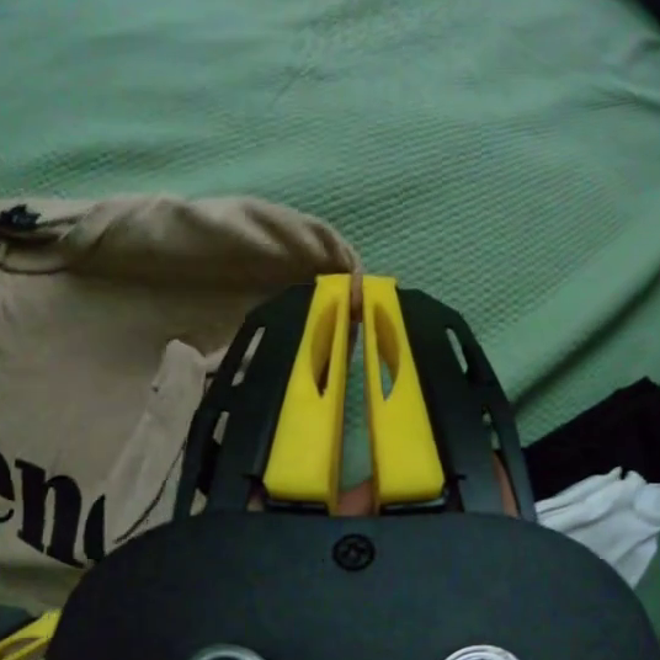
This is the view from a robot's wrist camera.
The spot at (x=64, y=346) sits 194 millimetres from the camera.
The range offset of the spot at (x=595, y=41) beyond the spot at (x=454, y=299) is 86 millimetres.
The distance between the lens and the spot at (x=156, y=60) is 218 millimetres.
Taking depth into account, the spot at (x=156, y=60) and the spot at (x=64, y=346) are 237 millimetres apart.
